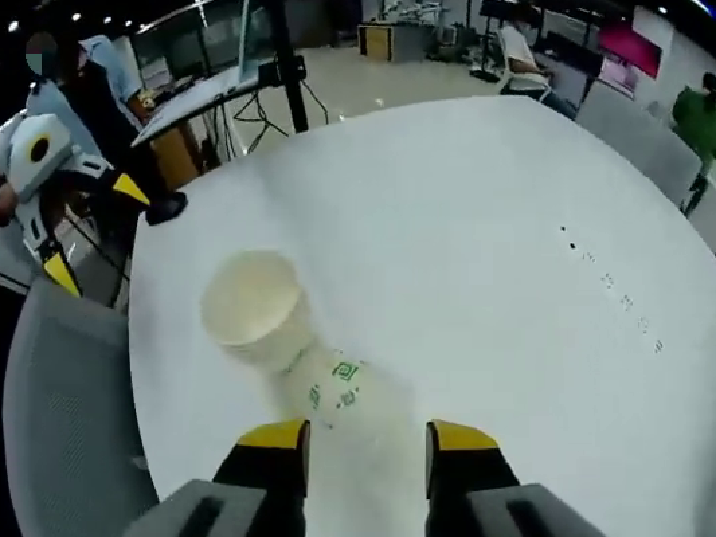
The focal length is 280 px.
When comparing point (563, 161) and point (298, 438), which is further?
point (563, 161)

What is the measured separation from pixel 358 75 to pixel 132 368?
3924 mm

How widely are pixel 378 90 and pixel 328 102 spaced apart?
58.7cm

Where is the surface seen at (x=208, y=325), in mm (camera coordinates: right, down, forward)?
(-95, 35, 159)

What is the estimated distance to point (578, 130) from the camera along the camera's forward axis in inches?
22.57

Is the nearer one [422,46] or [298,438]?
[298,438]

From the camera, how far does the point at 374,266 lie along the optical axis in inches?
12.28

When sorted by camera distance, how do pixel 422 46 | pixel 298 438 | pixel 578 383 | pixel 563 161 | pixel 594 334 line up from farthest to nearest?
pixel 422 46 > pixel 563 161 > pixel 594 334 > pixel 578 383 > pixel 298 438

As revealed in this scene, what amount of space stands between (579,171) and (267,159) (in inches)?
25.04

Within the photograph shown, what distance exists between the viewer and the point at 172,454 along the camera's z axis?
19.2 cm

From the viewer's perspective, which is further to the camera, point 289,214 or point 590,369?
point 289,214

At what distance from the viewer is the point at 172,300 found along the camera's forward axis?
0.309 metres

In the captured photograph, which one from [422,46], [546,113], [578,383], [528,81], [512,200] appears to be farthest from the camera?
[422,46]

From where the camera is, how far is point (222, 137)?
162.4cm

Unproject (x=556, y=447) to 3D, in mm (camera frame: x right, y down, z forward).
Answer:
(182, 162, 171)

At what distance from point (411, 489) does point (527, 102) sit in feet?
3.340

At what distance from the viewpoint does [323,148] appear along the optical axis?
0.495m

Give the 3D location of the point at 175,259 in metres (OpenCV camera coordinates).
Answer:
(-0.269, -0.017, 0.354)

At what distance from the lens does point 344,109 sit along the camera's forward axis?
7.584ft

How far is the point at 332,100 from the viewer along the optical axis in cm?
251.4

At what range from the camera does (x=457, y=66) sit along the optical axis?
3.507 m

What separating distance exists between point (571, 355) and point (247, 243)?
411mm

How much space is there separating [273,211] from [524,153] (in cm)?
48.2
